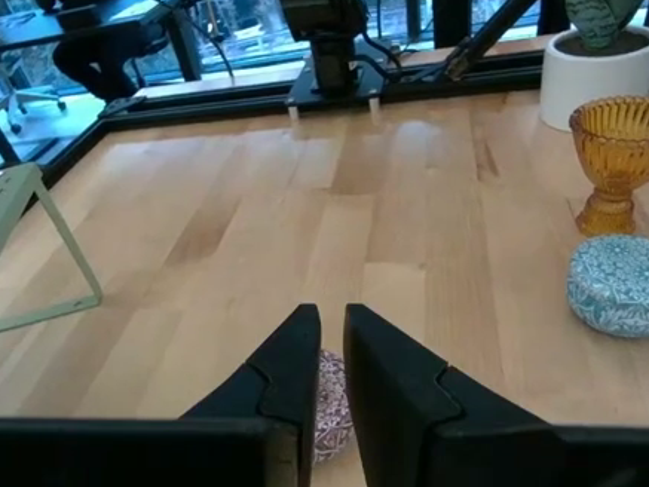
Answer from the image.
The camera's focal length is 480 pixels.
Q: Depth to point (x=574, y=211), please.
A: approx. 0.418 m
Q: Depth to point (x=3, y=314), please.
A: approx. 0.424 m
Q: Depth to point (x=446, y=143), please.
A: approx. 0.539 m
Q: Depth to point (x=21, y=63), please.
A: approx. 3.350 m
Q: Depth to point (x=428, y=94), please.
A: approx. 0.628 m
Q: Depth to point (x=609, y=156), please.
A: approx. 0.335 m
